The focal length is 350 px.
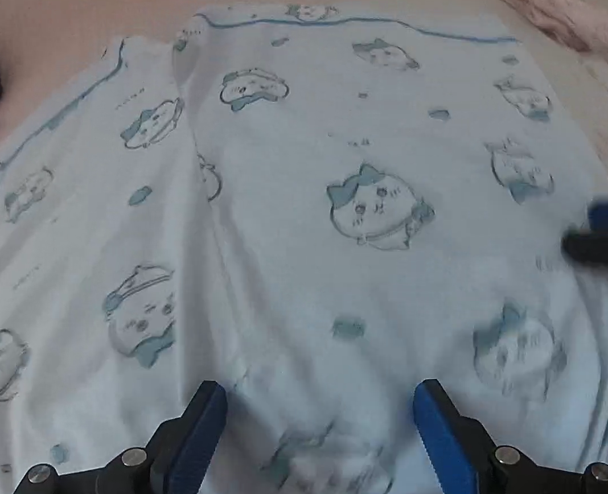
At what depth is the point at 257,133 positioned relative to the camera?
0.16 meters

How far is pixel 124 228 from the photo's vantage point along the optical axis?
14.3 centimetres

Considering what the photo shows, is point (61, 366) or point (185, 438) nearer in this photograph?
point (185, 438)

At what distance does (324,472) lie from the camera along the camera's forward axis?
3.83 inches

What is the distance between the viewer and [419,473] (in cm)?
9.4

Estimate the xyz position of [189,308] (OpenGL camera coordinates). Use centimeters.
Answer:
(-4.2, -2.2, -12.3)

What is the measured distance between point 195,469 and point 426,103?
194 mm

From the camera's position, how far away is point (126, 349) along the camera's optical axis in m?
0.12

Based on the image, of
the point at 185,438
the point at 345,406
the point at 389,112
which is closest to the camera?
the point at 185,438

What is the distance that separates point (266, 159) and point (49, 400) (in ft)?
0.47

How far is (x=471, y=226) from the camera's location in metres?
0.14

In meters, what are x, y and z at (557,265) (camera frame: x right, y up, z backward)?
(0.112, -0.004, -0.126)

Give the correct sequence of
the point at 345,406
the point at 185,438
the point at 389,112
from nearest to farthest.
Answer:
the point at 185,438
the point at 345,406
the point at 389,112

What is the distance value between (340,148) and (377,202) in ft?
0.11

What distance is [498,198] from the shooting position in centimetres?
14.4

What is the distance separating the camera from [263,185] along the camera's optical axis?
0.485ft

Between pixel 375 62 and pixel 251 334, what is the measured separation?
0.17 m

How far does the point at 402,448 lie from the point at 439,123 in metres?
0.15

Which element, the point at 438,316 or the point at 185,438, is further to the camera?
the point at 438,316

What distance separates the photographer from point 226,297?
0.12 meters

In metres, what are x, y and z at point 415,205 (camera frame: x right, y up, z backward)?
(0.046, 0.018, -0.142)

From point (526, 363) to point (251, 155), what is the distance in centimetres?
14.6

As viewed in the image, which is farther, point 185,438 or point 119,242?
point 119,242
